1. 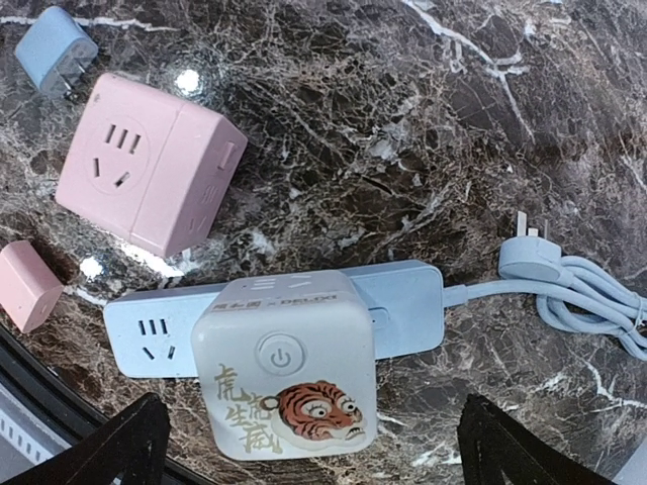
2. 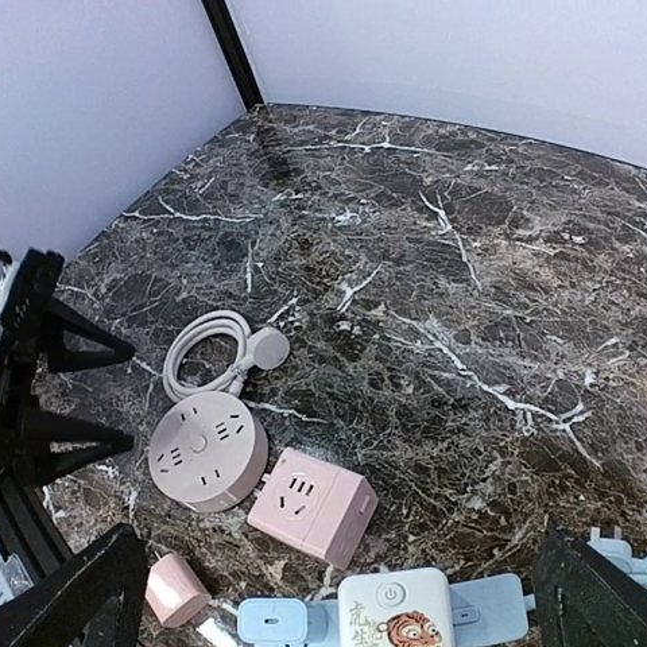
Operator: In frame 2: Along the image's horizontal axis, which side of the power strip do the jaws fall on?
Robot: Left
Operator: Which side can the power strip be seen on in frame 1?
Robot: Left
